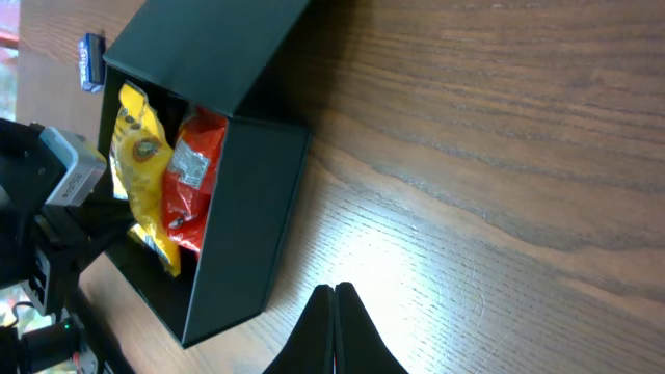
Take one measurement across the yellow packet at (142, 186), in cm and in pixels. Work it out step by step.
Real size ≈ 14.5 cm
Opposite edges: (136, 88), (147, 245)
Apparent size = sqrt((147 - 136)^2 + (245 - 88)^2) = 157 px
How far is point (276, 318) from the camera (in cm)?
30.5
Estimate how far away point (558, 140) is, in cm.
17.5
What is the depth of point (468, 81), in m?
0.201
